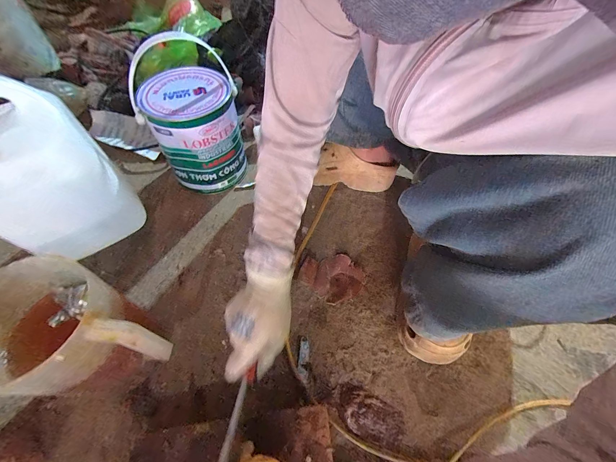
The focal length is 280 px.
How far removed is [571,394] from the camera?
447 mm

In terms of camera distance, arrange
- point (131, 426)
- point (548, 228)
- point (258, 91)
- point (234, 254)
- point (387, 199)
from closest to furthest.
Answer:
point (548, 228), point (131, 426), point (234, 254), point (387, 199), point (258, 91)

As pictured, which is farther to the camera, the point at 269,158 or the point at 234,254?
the point at 234,254

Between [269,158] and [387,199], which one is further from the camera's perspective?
[387,199]

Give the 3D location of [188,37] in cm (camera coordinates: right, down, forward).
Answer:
(-19.8, -32.1, 46.0)

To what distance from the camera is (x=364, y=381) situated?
0.444 metres

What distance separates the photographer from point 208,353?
1.488 feet

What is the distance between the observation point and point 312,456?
353 millimetres

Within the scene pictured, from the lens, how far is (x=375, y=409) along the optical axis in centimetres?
42.6

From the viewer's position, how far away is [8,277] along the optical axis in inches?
12.29

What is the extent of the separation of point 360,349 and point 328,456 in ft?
0.519

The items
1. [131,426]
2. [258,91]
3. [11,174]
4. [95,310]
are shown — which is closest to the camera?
[95,310]

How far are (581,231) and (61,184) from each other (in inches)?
21.68

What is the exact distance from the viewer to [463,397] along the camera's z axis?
1.442ft

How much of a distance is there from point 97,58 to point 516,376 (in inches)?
45.27

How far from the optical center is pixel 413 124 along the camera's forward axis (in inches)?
7.67

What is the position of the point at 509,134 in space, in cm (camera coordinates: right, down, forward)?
(11.4, -5.5, 15.7)

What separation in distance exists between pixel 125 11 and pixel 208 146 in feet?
3.801

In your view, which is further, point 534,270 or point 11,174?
point 11,174

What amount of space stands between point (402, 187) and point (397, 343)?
342 mm

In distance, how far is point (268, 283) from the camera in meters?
0.355

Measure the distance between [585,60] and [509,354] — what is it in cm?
50.9

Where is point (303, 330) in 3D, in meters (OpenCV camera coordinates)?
(-0.008, 0.171, 0.479)
